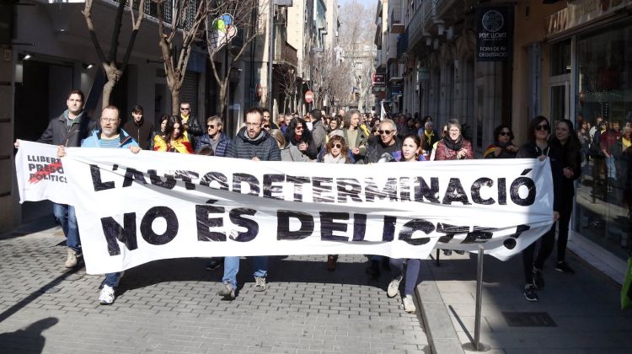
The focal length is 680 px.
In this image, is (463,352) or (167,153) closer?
(463,352)

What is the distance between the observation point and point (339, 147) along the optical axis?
7906mm

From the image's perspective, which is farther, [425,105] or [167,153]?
[425,105]

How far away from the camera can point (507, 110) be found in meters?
14.1

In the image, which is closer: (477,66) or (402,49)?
(477,66)

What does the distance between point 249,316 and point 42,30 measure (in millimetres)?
7925

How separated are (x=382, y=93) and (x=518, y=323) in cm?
6793

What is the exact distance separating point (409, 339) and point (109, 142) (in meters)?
3.63

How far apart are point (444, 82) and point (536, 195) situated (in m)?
18.2

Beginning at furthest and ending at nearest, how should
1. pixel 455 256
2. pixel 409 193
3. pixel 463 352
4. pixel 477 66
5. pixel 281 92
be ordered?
pixel 281 92 > pixel 477 66 > pixel 455 256 > pixel 409 193 > pixel 463 352

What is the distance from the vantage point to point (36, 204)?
41.6ft

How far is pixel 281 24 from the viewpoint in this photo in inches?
1478

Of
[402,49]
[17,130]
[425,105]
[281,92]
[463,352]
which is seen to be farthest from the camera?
[281,92]

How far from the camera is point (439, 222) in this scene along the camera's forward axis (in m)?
6.59

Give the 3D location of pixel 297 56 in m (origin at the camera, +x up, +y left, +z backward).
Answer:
(8.21, 1.23, -46.38)

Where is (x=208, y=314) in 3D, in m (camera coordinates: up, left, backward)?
(-1.29, 1.01, -6.40)

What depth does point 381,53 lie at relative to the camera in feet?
246

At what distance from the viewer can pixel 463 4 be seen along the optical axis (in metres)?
16.2

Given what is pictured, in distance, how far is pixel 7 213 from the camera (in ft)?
33.7

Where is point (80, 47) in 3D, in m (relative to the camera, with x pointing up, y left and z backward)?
(2.60, 4.74, -13.73)

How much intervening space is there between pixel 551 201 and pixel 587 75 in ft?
12.1

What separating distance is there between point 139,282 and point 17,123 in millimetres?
6535

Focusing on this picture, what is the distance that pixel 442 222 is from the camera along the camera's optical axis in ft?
21.6
